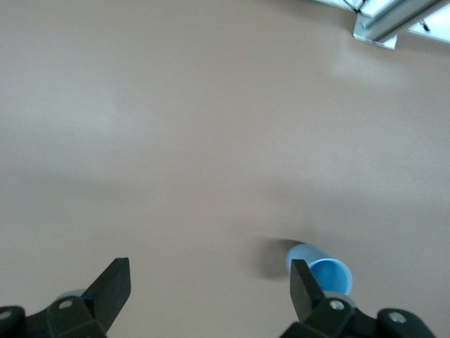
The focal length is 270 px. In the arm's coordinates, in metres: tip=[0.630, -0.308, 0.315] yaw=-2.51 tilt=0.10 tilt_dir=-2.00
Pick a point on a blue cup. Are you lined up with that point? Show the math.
Blue cup: at (332, 274)
Going straight down, the gripper lands at: (206, 200)
Gap right in the picture ≈ 0.204 m
Gap up in the picture ≈ -0.121 m
Picture right, in the arm's axes = (cos(yaw), sin(yaw)) = (cos(-2.51), sin(-2.51)) = (-0.807, -0.590)
Picture up, in the arm's axes = (-sin(yaw), cos(yaw)) = (0.590, -0.807)
Move = gap right × picture right + gap up × picture up = 0.204 × (-0.807, -0.590) + (-0.121) × (0.590, -0.807) = (-0.236, -0.023) m
New position = tip + move = (0.630, -0.308) + (-0.236, -0.023) = (0.394, -0.331) m
Length of the move = √((-0.236)² + (-0.023)²) = 0.237 m
Lined up (within 0.02 m)? 0.237 ≥ 0.02, so no
